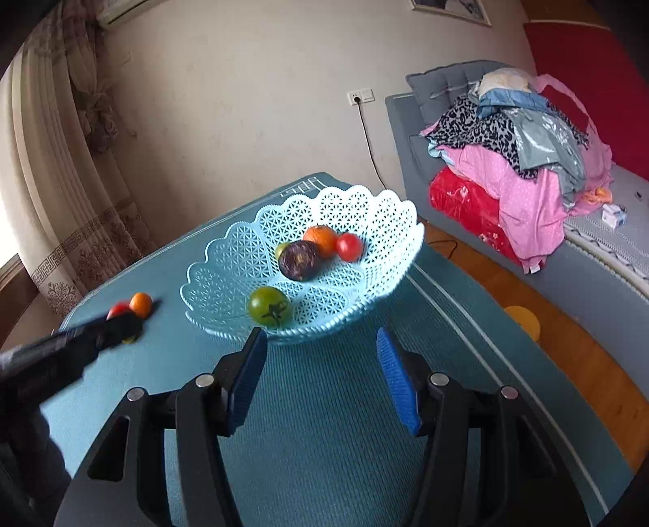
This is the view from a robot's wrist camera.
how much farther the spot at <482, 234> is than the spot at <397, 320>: 0.896 m
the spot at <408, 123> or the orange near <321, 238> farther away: the spot at <408, 123>
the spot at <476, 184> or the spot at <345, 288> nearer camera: the spot at <345, 288>
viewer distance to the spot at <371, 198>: 0.255 m
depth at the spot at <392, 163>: 1.588 m
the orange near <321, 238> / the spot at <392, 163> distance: 1.585 m
